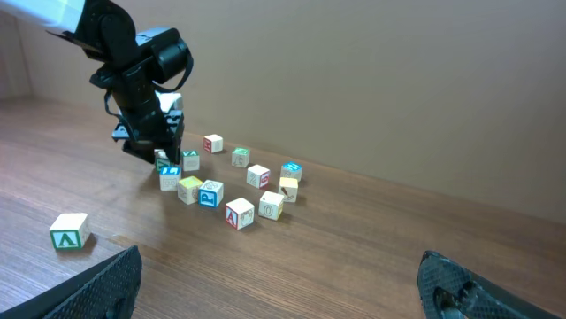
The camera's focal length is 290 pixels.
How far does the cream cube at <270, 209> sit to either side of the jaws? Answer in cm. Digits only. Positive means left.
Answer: 1.7
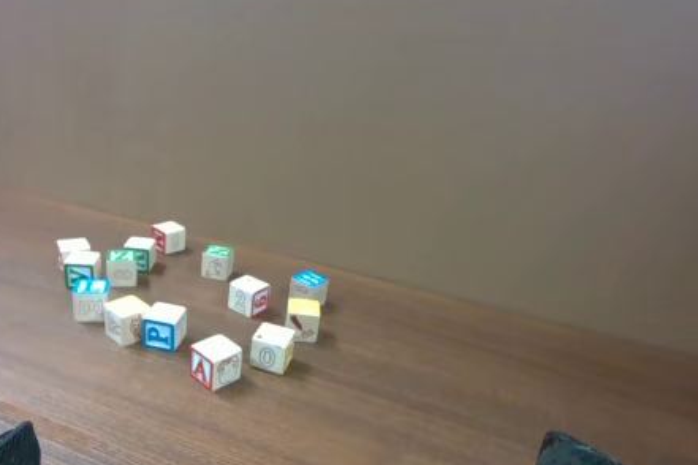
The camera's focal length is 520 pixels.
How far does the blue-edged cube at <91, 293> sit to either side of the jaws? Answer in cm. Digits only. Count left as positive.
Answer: 18.1
